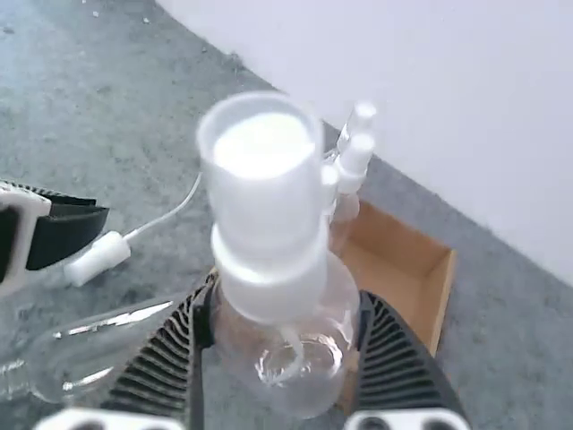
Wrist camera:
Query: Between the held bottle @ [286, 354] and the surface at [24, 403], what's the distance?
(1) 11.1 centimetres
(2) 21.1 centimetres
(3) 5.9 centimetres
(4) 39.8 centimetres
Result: (2)
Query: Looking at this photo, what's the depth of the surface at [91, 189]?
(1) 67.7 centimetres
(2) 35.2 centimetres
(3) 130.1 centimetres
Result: (2)
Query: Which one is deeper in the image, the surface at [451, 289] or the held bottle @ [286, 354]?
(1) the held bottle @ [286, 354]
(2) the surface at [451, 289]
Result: (2)
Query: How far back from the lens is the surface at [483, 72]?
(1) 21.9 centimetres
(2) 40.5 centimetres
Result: (2)
